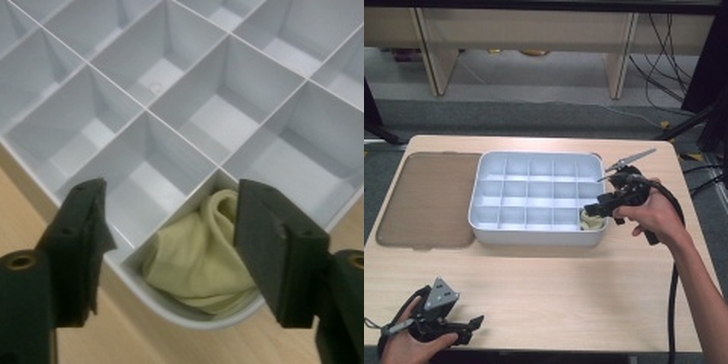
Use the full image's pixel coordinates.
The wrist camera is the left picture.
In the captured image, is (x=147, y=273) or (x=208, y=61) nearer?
(x=147, y=273)

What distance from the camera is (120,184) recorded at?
251mm

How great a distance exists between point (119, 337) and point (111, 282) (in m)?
0.036

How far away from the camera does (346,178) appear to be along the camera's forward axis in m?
0.242

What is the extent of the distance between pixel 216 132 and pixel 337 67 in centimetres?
9.7

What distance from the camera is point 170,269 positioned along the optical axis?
6.89 inches

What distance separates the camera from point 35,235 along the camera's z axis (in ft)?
0.800

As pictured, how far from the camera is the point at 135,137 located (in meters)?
0.222

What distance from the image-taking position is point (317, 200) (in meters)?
0.240

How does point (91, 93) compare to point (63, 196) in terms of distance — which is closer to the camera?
point (63, 196)

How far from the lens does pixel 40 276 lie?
2.37 inches

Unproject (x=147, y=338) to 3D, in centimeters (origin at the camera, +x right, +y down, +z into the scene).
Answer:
(-2.3, 10.3, 21.4)

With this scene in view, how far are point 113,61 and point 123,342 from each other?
7.98 inches

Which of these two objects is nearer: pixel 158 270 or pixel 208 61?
pixel 158 270

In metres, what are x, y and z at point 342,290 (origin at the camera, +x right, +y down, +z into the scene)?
(0.030, 0.020, 0.066)

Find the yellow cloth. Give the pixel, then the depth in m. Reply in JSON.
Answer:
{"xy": [202, 252], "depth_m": 0.179}

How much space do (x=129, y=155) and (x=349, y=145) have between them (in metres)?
0.145

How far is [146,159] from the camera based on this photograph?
0.840 ft
